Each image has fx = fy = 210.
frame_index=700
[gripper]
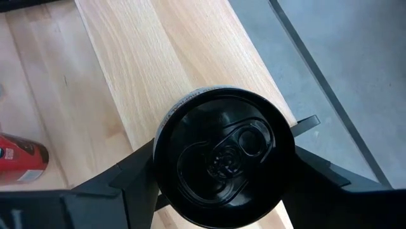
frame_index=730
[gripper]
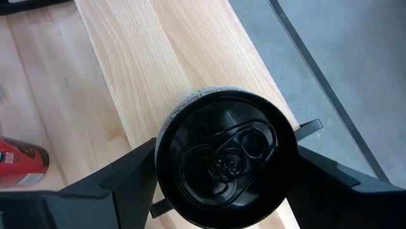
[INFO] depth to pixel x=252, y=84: 26.4 cm.
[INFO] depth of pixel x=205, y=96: 7.6 cm.
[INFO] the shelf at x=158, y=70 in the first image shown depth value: 24.6 cm.
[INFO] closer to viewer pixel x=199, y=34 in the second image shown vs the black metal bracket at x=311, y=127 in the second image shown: The black metal bracket at x=311, y=127 in the second image shown.
